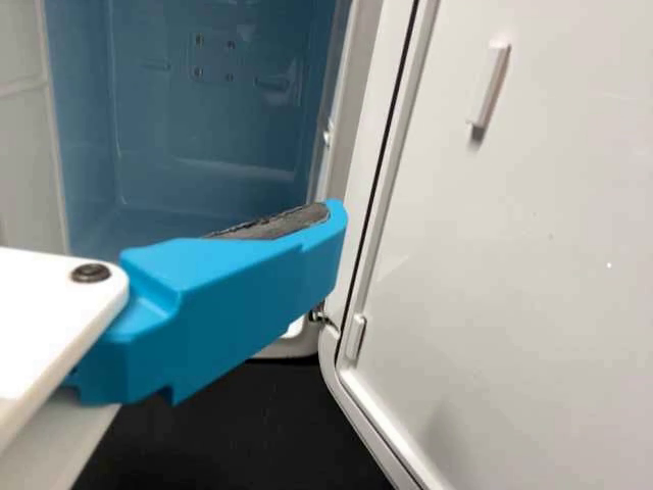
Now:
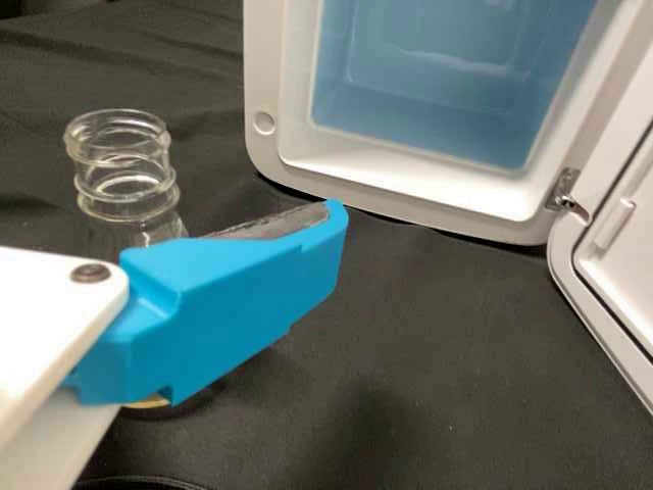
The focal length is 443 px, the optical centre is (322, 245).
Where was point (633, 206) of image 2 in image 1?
[364, 321]
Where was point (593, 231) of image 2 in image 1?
[343, 344]
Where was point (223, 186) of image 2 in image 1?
out of view
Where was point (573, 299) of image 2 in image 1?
[343, 407]
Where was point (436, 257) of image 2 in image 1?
[217, 390]
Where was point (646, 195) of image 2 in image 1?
[371, 311]
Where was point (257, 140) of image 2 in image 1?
out of view
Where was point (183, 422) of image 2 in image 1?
out of view
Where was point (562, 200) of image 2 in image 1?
[318, 316]
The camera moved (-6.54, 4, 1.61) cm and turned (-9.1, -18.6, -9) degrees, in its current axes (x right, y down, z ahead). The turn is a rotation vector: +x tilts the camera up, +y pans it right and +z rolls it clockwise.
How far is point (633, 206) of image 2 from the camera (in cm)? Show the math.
In image 1: (364, 321)
Lens distortion: small
Without the rotation = (364, 321) rotated by (9.1, 18.6, 9) degrees = (509, 271)
Parallax in x = 509 − 633 = -124 px
Pixels from centre = 509 − 322 = 187 px
Depth = (focal length × move right − pixels from centre × move ahead) ÷ parallax = (443 × (-6.54) − 187 × 1.61) ÷ (-124) = (-2897.22 − 301.07) ÷ (-124) = -3198.29 ÷ (-124) = 25.8 cm
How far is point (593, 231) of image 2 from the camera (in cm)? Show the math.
In image 1: (343, 344)
Lens distortion: small
Without the rotation = (343, 344) rotated by (9.1, 18.6, 9) degrees = (481, 290)
Parallax in x = 481 − 593 = -112 px
Pixels from centre = 481 − 322 = 159 px
Depth = (focal length × move right − pixels from centre × move ahead) ÷ parallax = (443 × (-6.54) − 159 × 1.61) ÷ (-112) = (-2897.22 − 255.99) ÷ (-112) = -3153.21 ÷ (-112) = 28.2 cm
